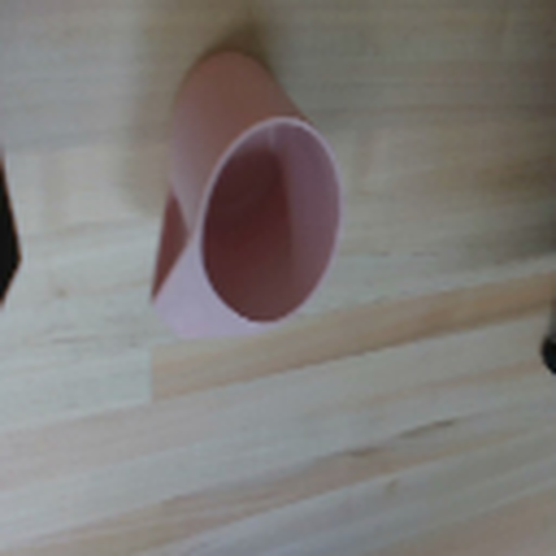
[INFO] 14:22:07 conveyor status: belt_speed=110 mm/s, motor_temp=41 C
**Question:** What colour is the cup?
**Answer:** The cup is pink.

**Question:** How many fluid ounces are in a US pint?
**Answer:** 16 fluid ounces

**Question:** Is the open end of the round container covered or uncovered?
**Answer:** Uncovered

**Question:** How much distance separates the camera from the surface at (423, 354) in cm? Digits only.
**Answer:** 48.2

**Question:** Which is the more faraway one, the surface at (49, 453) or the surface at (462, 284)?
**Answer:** surface at (462, 284)

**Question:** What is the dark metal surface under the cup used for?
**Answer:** The surface under the cup isn't dark metal; it looks like light wood.

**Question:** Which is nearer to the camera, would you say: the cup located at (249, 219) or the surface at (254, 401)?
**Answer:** cup located at (249, 219)

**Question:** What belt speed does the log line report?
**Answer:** The log line reports a belt speed of 110 mm/s.

